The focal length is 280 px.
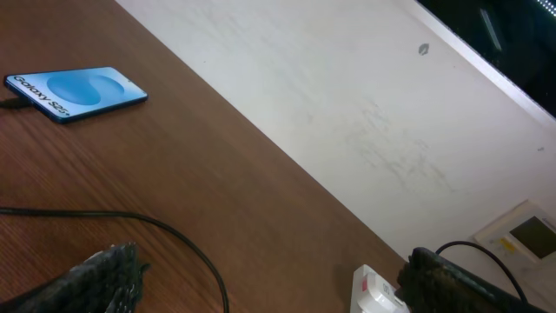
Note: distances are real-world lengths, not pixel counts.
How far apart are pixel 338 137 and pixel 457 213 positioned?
0.29m

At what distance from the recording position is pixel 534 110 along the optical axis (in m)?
0.50

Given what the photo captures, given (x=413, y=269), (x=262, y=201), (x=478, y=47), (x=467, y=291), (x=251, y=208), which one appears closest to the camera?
(x=467, y=291)

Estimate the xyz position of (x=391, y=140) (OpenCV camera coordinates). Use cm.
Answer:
(23.9, -3.2, 58.0)

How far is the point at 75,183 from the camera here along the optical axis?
0.27m

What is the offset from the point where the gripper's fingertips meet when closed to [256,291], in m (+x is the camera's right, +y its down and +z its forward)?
(-0.020, 0.115, 0.215)

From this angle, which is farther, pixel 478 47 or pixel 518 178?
pixel 518 178

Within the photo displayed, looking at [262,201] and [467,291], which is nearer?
[467,291]

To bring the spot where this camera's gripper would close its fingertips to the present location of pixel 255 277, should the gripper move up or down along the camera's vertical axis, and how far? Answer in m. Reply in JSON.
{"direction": "down", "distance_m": 0.105}

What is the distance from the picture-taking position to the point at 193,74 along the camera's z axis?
2.106 ft

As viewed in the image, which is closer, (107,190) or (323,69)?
(107,190)

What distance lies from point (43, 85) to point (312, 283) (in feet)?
1.34

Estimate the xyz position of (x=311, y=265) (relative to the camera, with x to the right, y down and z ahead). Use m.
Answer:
(0.052, 0.158, 0.405)

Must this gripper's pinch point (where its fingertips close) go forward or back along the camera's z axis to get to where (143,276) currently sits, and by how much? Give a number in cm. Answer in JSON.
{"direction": "forward", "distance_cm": 14.9}

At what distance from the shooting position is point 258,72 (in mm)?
617

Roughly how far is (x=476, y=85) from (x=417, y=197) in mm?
243

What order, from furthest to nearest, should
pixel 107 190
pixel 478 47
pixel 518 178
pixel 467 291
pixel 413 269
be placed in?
pixel 518 178 > pixel 478 47 > pixel 107 190 > pixel 413 269 > pixel 467 291

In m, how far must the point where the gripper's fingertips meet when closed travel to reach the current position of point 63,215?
0.23

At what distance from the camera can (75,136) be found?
30.6 cm

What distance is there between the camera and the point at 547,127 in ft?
1.65

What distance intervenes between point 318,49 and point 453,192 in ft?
1.32

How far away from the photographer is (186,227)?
312 mm

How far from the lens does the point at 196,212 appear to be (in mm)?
338

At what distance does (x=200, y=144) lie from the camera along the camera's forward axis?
1.478 feet

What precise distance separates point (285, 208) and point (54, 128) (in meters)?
0.33

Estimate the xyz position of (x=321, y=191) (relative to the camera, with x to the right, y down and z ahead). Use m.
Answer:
(0.102, 0.079, 0.621)

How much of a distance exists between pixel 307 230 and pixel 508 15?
0.50m
